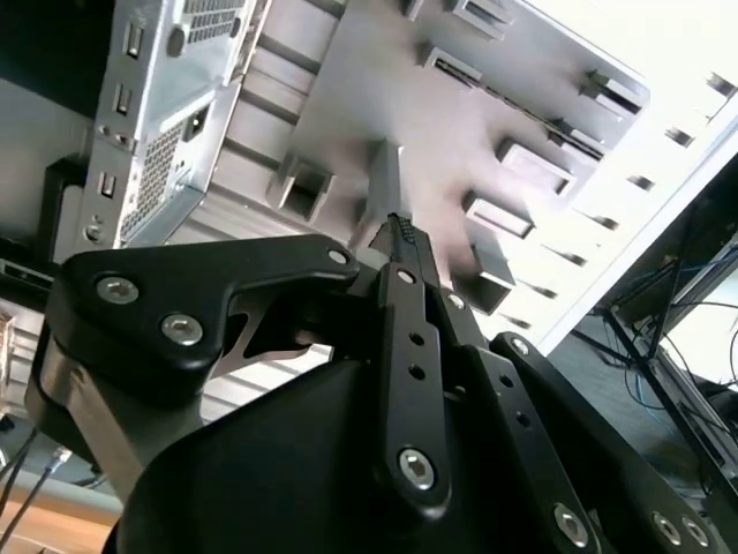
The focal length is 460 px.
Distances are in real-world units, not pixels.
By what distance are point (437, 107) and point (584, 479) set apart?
0.282m

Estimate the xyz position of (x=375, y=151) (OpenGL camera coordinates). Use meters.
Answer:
(0.006, 0.091, -0.344)

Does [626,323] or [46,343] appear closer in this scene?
[46,343]

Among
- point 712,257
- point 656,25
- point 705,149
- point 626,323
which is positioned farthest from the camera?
point 626,323

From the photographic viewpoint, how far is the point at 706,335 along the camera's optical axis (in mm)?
1306

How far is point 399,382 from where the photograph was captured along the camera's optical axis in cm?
8.1

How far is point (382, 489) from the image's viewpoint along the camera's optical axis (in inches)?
2.42

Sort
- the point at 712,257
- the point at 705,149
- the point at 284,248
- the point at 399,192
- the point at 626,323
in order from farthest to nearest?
the point at 626,323 > the point at 712,257 > the point at 705,149 > the point at 399,192 > the point at 284,248

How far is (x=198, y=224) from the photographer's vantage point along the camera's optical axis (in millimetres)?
387

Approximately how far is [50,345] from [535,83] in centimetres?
32.5

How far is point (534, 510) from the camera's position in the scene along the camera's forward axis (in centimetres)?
6.7

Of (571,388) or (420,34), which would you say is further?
(420,34)

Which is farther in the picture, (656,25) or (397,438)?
(656,25)

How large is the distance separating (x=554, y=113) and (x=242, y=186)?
0.794ft

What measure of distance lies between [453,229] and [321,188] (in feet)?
0.383

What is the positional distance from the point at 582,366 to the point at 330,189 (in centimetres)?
143.2

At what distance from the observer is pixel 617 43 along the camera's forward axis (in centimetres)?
30.5

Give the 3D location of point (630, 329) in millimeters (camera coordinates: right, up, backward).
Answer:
(782, -168, -1351)

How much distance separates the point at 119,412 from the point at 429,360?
0.055 m

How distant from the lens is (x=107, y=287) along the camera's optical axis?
0.076m

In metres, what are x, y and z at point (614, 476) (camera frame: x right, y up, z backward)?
(0.047, -0.039, -0.087)

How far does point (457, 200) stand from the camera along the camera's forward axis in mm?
362

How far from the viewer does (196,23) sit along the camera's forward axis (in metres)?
0.184
